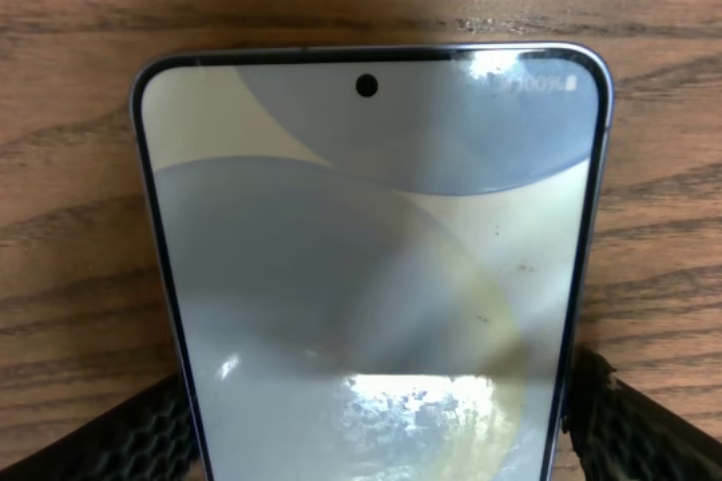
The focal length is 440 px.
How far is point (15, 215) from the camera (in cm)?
8.2
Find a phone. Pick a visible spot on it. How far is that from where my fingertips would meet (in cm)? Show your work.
Where the fingertips would meet: pixel (366, 395), depth ≈ 9.5 cm
Phone: pixel (372, 175), depth ≈ 7.3 cm
Ahead = object depth - fingertip depth = 7.3 - 9.5 = -2.2 cm
Right of the fingertips ≈ 0.1 cm
Down from the fingertips ≈ -4.5 cm
Straight-line distance = √(ahead² + right² + down²) = √((-2.2)² + 0.1² + (-4.5)²) = 5.0 cm
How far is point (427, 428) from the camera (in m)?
0.091
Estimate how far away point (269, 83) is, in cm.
6.8
